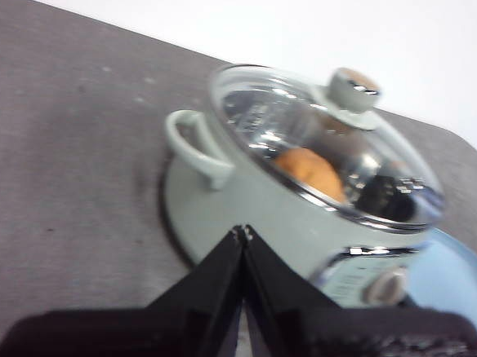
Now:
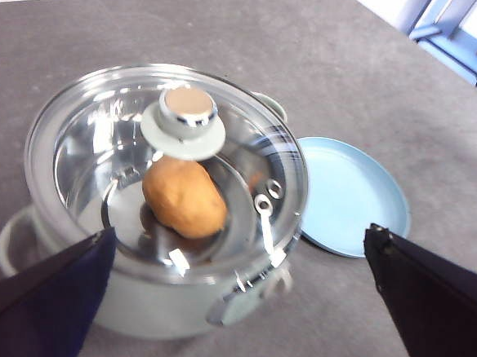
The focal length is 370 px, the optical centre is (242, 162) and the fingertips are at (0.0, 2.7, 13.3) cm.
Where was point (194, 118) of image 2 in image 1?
[363, 88]
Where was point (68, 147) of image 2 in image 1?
[230, 104]
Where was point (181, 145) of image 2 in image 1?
[340, 110]
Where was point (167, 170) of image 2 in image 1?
[300, 154]
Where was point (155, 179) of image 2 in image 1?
[288, 157]
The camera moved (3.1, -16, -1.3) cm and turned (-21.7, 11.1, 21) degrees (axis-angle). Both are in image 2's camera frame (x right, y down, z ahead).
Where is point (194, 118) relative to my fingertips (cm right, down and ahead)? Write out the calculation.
Match in image 1: (363, 88)
Lens distortion: small
Corrected for the turn = (363, 88) rotated by (21.7, -11.1, -21) degrees = (236, -103)
Disparity in y = -103 - 118 = -221 px
Pixels from centre = -103 - 162 = -265 px
Depth = (focal length * move down - pixels from centre * move ahead) / disparity = (370 * (-16) - (-265) * (-1.3)) / (-221) = (-5920 - 344.5) / (-221) = -6264.5 / (-221) = 28.3 cm
Right of the camera = (x - centre x) * depth / focal length = (194 - 242) * 28.3 / 370 = -3.7 cm
Down from the camera = (y - centre y) * depth / focal length = (118 - 162) * 28.3 / 370 = -3.4 cm
From the fingertips = (right, down, depth) - fingertips = (-3.7, -3.4, 28.3) - (0.0, 2.7, 13.3) = (-3.7, -6.1, 15.0) cm
Between the fingers? no
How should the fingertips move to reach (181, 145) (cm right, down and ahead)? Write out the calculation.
Match in image 1: (340, 110)
Lens distortion: small
Corrected for the turn = (340, 110) rotated by (21.7, -11.1, -21) degrees = (220, -66)
Disparity in y = -66 - 145 = -211 px
Pixels from centre = -66 - 162 = -228 px
Depth = (focal length * move down - pixels from centre * move ahead) / disparity = (370 * (-16) - (-228) * (-1.3)) / (-211) = (-5920 - 296.4) / (-211) = -6216.4 / (-211) = 29.5 cm
Right of the camera = (x - centre x) * depth / focal length = (181 - 242) * 29.5 / 370 = -4.9 cm
Down from the camera = (y - centre y) * depth / focal length = (145 - 162) * 29.5 / 370 = -1.4 cm
From the fingertips = (right, down, depth) - fingertips = (-4.9, -1.4, 29.5) - (0.0, 2.7, 13.3) = (-4.9, -4.1, 16.2) cm
Between the fingers? no
